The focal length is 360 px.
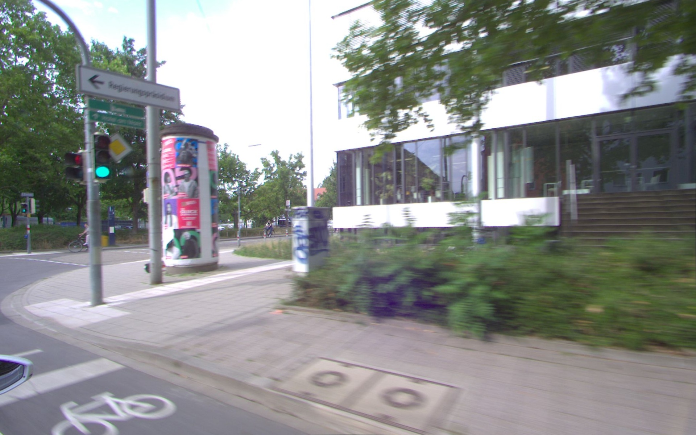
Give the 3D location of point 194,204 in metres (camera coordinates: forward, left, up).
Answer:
(10.07, 4.37, 0.53)

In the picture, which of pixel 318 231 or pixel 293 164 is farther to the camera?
pixel 293 164

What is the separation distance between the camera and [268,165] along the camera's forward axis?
46826mm

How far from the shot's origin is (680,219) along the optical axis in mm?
8539

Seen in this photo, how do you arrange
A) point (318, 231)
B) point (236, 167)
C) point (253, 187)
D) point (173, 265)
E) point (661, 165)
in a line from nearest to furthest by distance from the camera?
point (318, 231), point (173, 265), point (661, 165), point (236, 167), point (253, 187)

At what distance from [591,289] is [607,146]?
2149 centimetres

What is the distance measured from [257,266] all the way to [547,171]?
19.5 m

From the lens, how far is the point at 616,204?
998 centimetres

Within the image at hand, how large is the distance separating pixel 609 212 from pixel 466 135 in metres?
6.45

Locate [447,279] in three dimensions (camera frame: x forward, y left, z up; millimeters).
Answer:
(4468, -1246, -667)

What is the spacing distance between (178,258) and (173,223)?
37.5 inches

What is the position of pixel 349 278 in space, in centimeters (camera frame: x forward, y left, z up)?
(500, -2, -74)

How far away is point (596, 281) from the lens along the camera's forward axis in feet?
14.7

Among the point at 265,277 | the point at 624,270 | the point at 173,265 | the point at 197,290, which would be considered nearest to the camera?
the point at 624,270

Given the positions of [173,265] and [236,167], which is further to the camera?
[236,167]

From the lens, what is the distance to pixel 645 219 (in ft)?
29.2

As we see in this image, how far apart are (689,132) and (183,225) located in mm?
23943

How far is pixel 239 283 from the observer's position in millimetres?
8246

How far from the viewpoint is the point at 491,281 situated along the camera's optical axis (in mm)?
4049

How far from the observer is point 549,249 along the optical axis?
184 inches

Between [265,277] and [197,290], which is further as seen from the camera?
[265,277]

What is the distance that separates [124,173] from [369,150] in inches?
798

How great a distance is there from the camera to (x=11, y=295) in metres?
8.01
